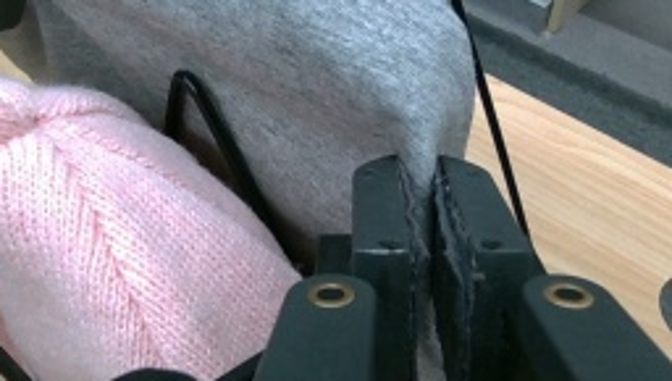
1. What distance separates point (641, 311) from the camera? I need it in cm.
About 28.2 centimeters.
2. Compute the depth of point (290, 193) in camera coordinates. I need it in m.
About 0.132 meters.
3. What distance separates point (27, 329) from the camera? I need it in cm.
About 10.6 centimeters.
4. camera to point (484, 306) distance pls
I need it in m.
About 0.076 meters.
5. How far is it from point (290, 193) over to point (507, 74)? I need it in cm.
About 127.5 centimeters.
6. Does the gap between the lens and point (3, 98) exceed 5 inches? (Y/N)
N.
